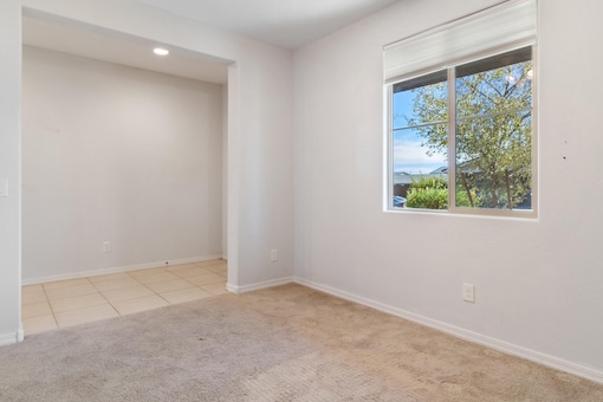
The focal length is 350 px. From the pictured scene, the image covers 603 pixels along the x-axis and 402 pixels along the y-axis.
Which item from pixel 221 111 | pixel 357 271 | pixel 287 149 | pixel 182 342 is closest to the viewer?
pixel 182 342

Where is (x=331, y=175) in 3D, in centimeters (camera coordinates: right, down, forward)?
(29, -26, 353)

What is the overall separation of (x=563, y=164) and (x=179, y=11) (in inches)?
122

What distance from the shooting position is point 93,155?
419 cm

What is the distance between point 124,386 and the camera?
1880mm

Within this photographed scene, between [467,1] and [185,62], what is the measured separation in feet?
10.2

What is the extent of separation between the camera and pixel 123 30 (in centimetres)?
275

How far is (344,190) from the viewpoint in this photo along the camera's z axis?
341cm

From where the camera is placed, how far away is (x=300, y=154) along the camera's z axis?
12.7 feet

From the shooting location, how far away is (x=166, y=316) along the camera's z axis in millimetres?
2903

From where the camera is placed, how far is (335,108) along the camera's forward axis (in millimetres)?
3460

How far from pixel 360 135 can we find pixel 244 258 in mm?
1689

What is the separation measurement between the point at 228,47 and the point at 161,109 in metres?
1.79

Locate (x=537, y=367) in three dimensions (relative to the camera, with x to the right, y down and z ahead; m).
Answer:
(1.39, 0.98, 2.19)

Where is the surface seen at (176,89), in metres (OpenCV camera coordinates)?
(-1.77, -1.58, 4.82)

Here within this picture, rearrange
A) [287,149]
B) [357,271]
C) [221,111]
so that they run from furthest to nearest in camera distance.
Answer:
[221,111] → [287,149] → [357,271]

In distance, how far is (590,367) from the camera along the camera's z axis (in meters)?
2.07

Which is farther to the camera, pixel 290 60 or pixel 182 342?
pixel 290 60

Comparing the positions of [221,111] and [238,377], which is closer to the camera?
[238,377]

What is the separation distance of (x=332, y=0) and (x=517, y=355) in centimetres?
288

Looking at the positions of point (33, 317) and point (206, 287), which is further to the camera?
point (206, 287)

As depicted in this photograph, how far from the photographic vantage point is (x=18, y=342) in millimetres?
2344

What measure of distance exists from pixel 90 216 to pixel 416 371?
3.95 m
